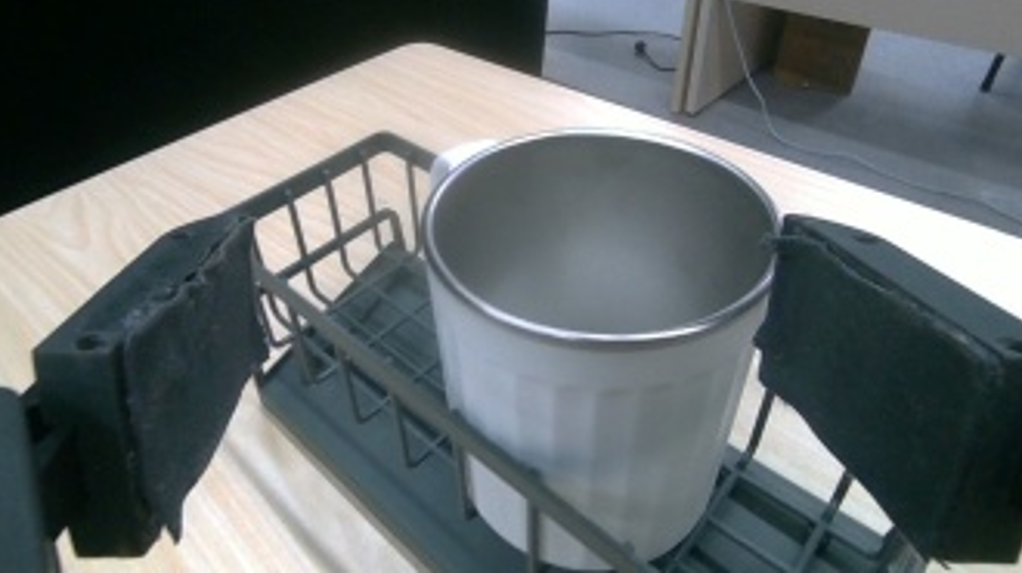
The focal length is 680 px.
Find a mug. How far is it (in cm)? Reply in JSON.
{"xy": [596, 230], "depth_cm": 21.1}
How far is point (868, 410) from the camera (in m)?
0.08
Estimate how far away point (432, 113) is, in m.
0.53
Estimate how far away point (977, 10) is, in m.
1.28
